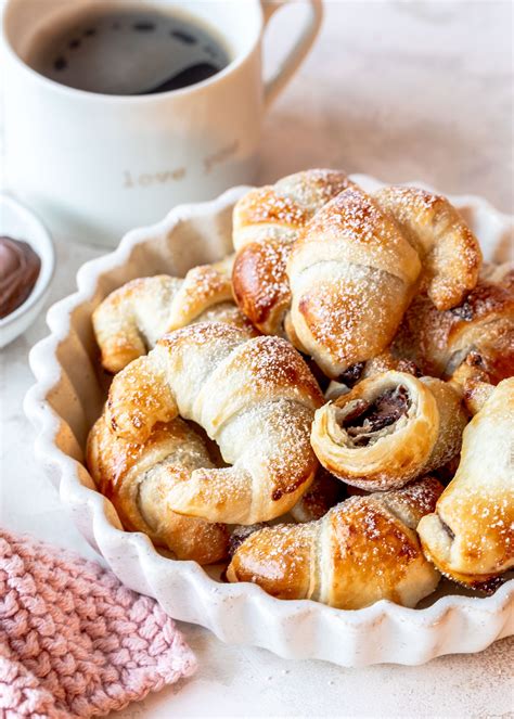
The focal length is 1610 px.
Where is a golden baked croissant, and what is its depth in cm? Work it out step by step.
Position in the image: (346, 553)
Edges: (227, 577), (418, 540)
Span in pixels = √((418 − 227)² + (577 − 540)²) = 195 px
Physical span ≈ 6.5 cm
Distance = focal length × physical span / span in pixels = 1610 × 6.5 / 195 = 53.7 cm
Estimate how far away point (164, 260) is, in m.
0.668
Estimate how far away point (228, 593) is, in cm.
53.7
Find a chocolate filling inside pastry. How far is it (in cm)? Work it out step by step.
Position in the image: (375, 414)
Edges: (347, 433), (408, 393)
Span in pixels = √((408 − 347)² + (433 − 393)²) = 73 px
Physical span ≈ 2.5 cm
Distance = focal length × physical span / span in pixels = 1610 × 2.5 / 73 = 55.1 cm
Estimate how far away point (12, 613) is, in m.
0.555
